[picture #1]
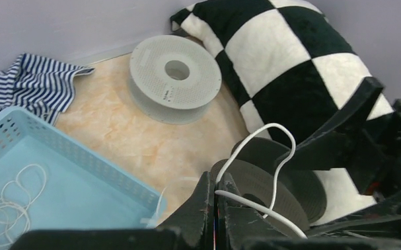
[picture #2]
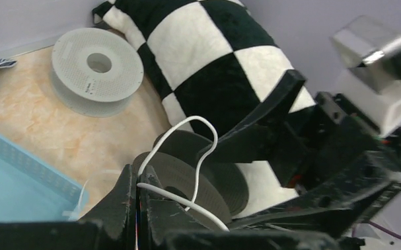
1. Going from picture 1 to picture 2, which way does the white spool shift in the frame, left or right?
Left.
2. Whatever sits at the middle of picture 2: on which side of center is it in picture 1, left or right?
Right.
